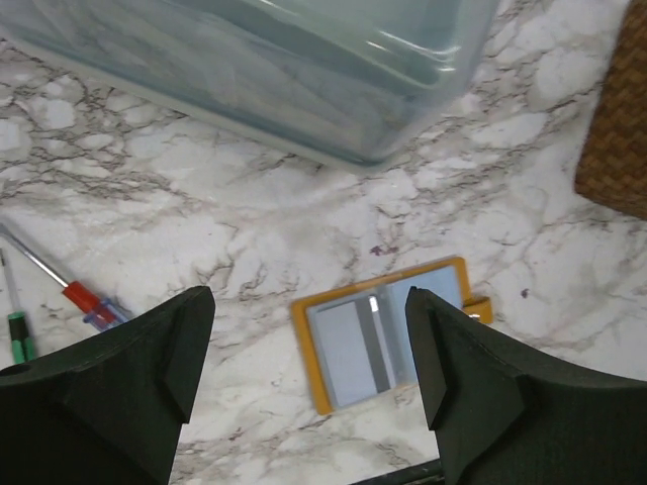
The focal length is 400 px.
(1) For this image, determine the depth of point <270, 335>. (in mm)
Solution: 336 mm
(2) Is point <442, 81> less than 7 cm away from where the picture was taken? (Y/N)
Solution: N
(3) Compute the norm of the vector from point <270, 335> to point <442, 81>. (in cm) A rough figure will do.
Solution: 26 cm
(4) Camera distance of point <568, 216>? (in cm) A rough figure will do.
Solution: 37 cm
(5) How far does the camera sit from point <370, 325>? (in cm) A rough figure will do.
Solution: 34 cm
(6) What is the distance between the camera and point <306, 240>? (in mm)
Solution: 333 mm
